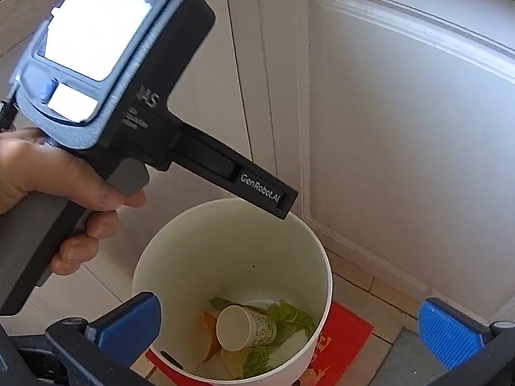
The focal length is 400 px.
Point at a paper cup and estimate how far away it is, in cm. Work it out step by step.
Pixel: (246, 327)
Edge pixels: (241, 306), (250, 348)
Apparent size = √((250 - 241)² + (348 - 306)²) = 43 px
Real size ≈ 6.8 cm
Depth = focal length · real size / apparent size = 400 · 6.8 / 43 = 63.3 cm
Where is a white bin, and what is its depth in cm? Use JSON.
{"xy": [233, 294], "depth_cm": 68.5}
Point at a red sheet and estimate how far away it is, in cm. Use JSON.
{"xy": [338, 343], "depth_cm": 76.9}
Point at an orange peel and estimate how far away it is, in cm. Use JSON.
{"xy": [212, 350], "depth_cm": 64.1}
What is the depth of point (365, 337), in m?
0.79
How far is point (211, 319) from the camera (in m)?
0.66
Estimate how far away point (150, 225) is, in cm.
61.5
